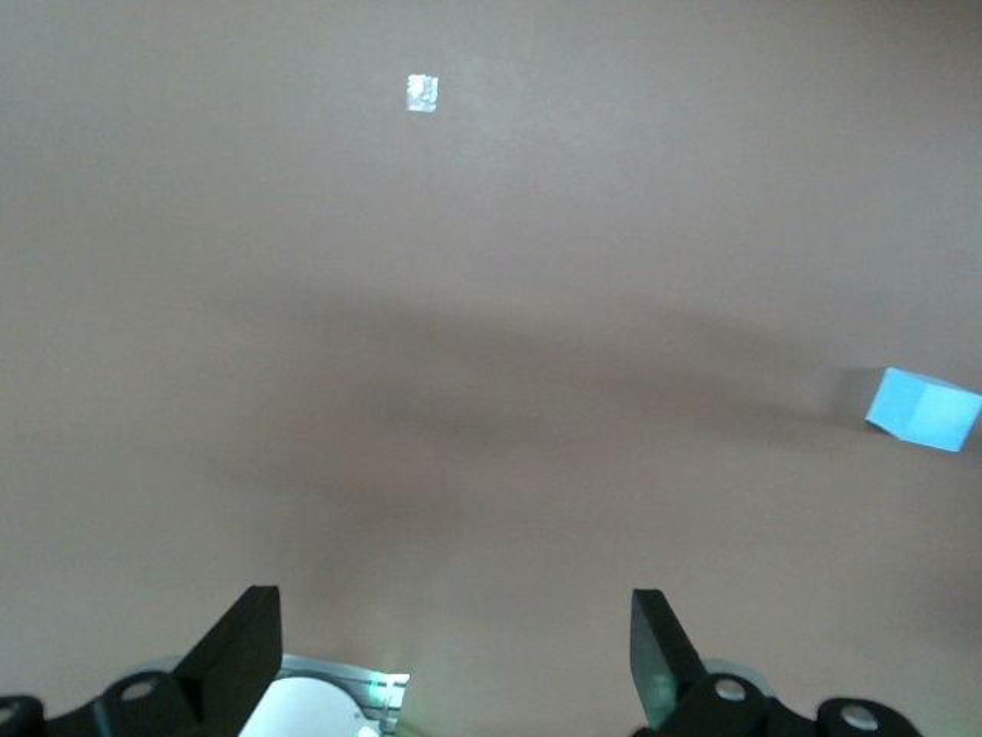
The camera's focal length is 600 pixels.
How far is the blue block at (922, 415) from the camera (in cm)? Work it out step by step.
True span ≈ 6.3 cm
Opposite edges: (913, 442), (935, 380)
Span in the image = √((935 − 913)² + (442 − 380)²) = 66 px
Depth = focal length × true span ÷ span in the image = 600 × 6.3 ÷ 66 = 57.3 cm
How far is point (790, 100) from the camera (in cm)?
53.0
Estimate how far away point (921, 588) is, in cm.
70.5
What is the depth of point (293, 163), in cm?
54.0
